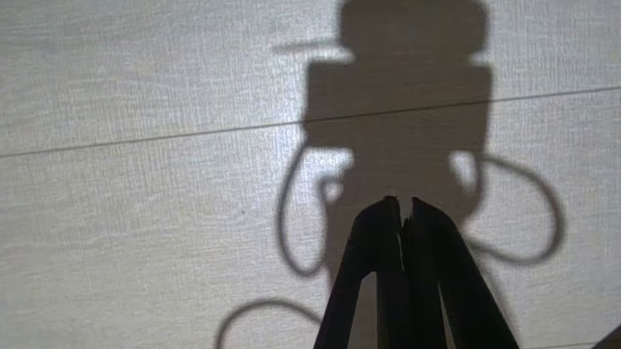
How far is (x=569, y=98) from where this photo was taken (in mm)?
457

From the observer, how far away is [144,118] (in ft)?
1.586

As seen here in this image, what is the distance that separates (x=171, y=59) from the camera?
1.558 feet

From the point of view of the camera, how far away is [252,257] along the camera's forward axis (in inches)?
19.47

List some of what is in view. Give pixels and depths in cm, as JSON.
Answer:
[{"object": "floor", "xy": [11, 131], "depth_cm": 49.4}]

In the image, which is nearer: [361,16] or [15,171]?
[361,16]

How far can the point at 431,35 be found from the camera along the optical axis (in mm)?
457

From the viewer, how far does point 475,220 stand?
1.563ft

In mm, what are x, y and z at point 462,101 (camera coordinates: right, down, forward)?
(110, -52, 463)

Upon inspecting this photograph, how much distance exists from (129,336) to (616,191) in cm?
39.6

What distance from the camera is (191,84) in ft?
1.564

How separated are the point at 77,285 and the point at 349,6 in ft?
0.982

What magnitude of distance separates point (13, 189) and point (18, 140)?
0.039m

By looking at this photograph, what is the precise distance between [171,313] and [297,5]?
0.253 m

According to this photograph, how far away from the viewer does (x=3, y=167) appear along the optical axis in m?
0.499

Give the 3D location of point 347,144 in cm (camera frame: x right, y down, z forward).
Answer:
(2.8, -2.2, 47.5)

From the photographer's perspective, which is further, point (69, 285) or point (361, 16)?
point (69, 285)
